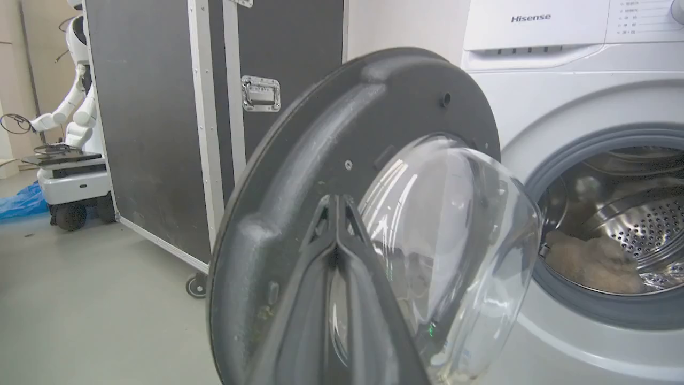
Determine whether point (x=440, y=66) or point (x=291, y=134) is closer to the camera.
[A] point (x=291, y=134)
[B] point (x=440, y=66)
[A] point (x=291, y=134)
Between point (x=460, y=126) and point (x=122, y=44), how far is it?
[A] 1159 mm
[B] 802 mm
[A] 1159 mm
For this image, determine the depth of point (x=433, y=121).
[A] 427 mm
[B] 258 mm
[B] 258 mm
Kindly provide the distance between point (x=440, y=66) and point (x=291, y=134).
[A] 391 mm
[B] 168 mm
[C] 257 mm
[B] 168 mm
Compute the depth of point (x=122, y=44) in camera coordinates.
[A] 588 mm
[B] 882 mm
[B] 882 mm
